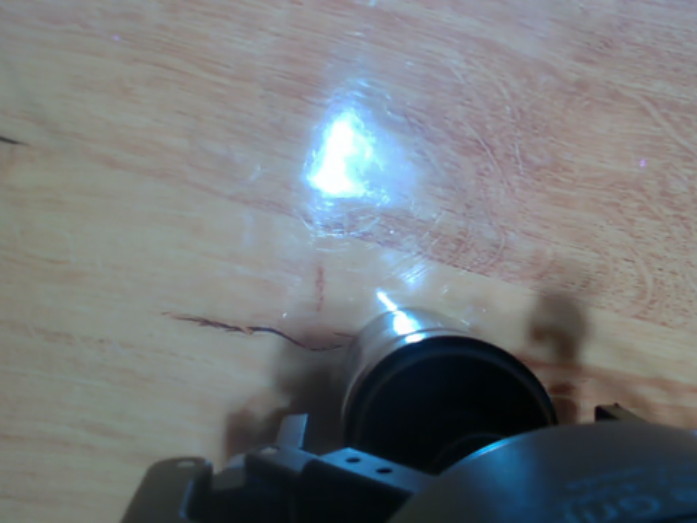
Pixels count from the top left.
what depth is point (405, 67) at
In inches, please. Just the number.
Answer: 12.0
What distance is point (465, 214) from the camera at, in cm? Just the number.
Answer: 30.6
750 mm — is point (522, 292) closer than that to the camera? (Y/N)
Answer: Y
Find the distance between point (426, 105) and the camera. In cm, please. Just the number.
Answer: 30.4
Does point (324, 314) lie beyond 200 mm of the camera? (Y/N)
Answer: Y
